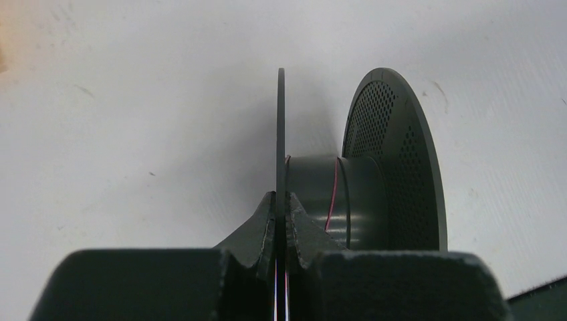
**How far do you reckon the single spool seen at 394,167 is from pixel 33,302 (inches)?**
Around 16.4 in, point to point.

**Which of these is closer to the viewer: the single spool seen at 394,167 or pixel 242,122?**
The single spool seen at 394,167 is nearer.

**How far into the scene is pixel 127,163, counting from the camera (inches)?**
It's roughly 12.5 in from the lens.

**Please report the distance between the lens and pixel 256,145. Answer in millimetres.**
312 mm from the camera.

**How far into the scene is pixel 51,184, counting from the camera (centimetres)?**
32.3 cm from the camera.

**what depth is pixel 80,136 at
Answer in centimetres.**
Maybe 32.0 cm.

